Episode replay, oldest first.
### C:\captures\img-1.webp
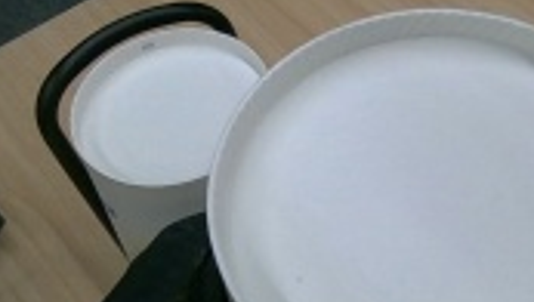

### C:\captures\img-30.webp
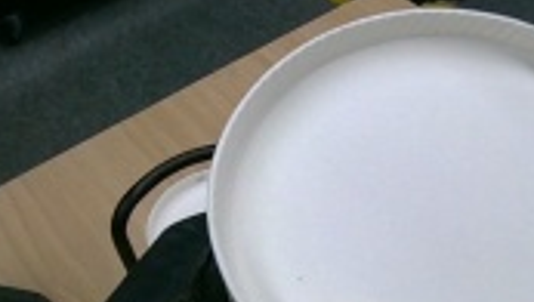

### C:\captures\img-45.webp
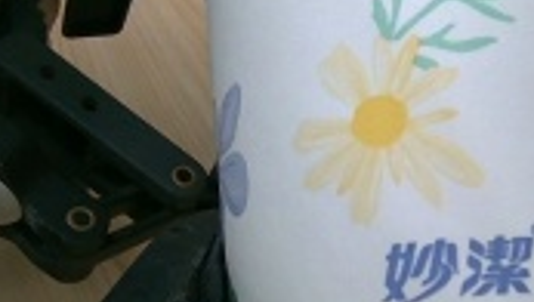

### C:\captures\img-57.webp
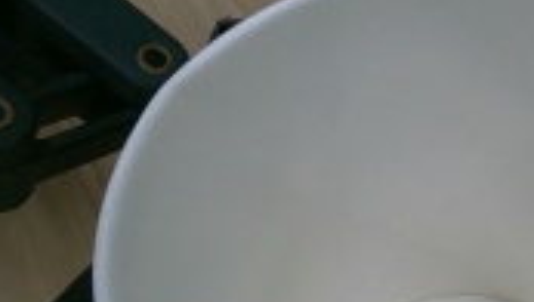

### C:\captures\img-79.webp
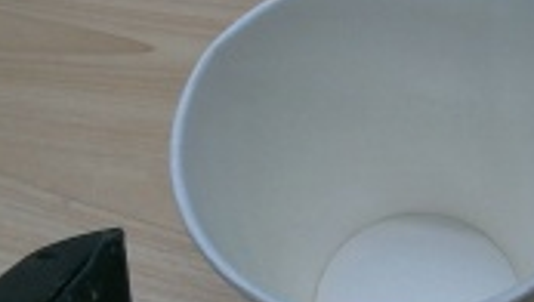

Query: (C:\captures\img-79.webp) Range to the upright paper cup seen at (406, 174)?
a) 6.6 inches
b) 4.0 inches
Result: a
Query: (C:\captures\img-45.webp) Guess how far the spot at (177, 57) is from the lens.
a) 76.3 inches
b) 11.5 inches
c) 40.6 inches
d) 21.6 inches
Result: b
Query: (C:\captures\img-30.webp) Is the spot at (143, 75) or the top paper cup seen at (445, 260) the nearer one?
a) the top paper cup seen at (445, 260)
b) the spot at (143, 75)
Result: a
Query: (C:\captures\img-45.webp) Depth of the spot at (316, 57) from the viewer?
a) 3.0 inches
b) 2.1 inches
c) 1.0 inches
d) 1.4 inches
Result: a
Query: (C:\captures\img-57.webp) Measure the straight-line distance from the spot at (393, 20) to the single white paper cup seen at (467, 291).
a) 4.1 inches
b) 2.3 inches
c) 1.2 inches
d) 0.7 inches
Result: b
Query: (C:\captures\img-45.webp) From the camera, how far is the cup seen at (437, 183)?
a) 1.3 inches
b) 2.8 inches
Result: b
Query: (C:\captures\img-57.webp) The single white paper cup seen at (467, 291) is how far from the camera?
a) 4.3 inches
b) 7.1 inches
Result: a
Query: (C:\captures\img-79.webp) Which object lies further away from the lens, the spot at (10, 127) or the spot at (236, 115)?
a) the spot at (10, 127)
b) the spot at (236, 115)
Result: a
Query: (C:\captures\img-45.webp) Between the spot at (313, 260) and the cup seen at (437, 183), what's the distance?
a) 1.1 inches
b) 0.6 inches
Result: b
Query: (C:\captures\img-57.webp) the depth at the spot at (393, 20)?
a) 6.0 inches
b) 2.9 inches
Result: b
